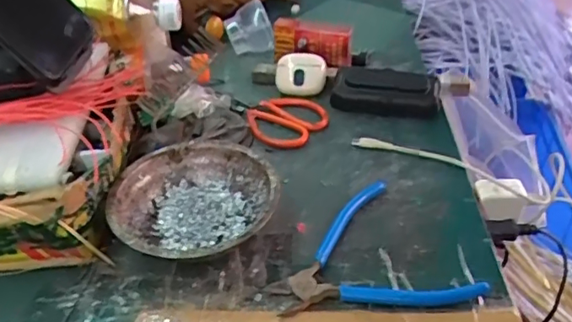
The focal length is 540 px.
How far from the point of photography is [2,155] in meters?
0.408

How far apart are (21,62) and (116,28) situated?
0.412 ft

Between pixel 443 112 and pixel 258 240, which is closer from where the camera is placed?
pixel 258 240

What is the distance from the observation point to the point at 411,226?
0.439 meters

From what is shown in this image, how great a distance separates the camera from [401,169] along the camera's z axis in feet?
1.628

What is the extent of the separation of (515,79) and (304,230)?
54.91 inches

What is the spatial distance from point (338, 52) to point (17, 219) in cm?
37.8

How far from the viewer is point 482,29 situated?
1536mm

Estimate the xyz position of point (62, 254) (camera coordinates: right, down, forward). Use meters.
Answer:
(-0.169, 0.071, 0.409)

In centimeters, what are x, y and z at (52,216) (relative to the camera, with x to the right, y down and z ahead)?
(-16.4, 3.9, 38.1)

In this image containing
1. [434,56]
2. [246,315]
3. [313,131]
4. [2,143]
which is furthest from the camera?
[434,56]

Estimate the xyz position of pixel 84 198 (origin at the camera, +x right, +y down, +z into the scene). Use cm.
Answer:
(-14.7, 2.7, 39.4)

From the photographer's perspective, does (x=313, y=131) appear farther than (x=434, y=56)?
No

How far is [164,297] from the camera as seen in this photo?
38.8 centimetres

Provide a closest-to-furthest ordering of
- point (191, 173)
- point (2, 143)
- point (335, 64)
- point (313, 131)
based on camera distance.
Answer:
point (2, 143) < point (191, 173) < point (313, 131) < point (335, 64)

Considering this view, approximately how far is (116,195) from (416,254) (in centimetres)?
23.5

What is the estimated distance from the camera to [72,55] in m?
0.439

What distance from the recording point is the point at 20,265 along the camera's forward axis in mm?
410

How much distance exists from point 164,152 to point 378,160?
0.193m

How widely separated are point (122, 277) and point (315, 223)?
155 millimetres

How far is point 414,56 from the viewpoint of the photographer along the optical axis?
2.138 ft

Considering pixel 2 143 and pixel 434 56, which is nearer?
pixel 2 143

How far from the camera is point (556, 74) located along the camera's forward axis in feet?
4.867
